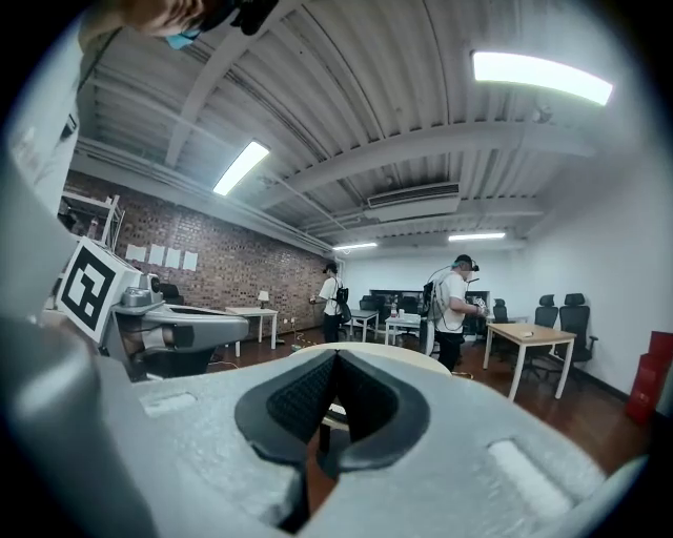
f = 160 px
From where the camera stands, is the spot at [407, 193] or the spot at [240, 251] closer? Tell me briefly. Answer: The spot at [407, 193] is in front.
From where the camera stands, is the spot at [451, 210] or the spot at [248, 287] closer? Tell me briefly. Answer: The spot at [451, 210] is in front.
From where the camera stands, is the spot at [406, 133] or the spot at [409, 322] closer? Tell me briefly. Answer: The spot at [406, 133] is in front.
